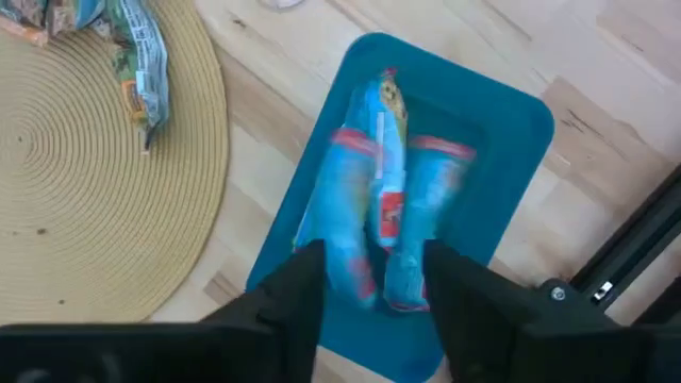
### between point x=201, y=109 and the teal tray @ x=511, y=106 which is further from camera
point x=201, y=109

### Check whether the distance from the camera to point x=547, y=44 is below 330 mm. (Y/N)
Y.

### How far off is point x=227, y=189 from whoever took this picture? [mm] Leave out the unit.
278

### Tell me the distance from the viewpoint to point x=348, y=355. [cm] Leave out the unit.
20.9

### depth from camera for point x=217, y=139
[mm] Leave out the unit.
275

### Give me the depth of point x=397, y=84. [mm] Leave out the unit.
224

